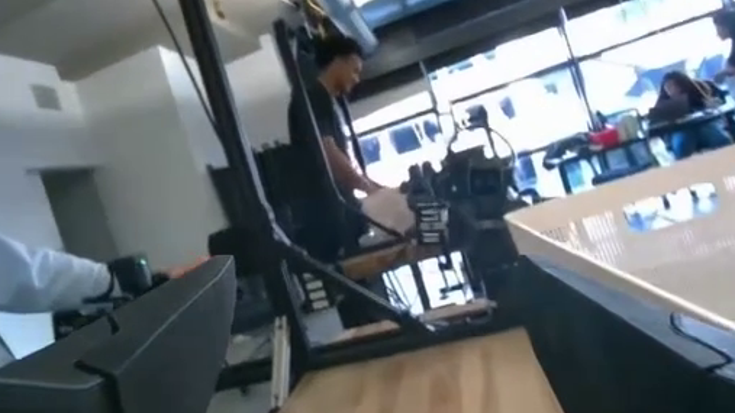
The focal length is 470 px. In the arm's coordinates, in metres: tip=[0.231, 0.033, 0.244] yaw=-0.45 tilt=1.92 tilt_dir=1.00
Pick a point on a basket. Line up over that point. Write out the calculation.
Basket: at (715, 261)
Going straight down, the gripper lands: below the image
Error right in the image ≈ 0.295 m
Error up in the image ≈ 0.312 m
Image right, in the arm's axes = (cos(yaw), sin(yaw)) = (cos(-0.45), sin(-0.45)) = (0.900, -0.435)
Image up, in the arm's axes = (-sin(yaw), cos(yaw)) = (0.435, 0.900)
Move = error right × image right + error up × image up = 0.295 × (0.900, -0.435) + 0.312 × (0.435, 0.900) = (0.401, 0.152) m
New position = tip + move = (0.231, 0.033) + (0.401, 0.152) = (0.632, 0.185) m
Distance to move = √(0.401² + 0.152²) = 0.429 m
Already lined up (within 0.02 m)? 0.429 ≥ 0.02, so no
